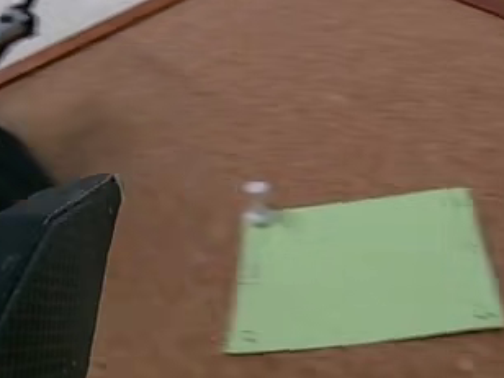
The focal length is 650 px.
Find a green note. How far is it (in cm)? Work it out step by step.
Pixel: (378, 269)
Edge pixels: (237, 285), (486, 257)
Size in the image = √((486 − 237)² + (285 − 257)²) = 251 px
True size ≈ 7.1 cm
Depth = focal length × true size ÷ size in the image = 650 × 7.1 ÷ 251 = 18.4 cm
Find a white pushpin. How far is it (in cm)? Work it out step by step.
Pixel: (259, 215)
Edge pixels: (258, 181), (260, 225)
Size in the image = √((260 − 258)² + (225 − 181)²) = 44 px
True size ≈ 1.5 cm
Depth = focal length × true size ÷ size in the image = 650 × 1.5 ÷ 44 = 22.2 cm
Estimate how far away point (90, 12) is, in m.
0.401
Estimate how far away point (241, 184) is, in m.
0.225
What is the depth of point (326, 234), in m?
0.197
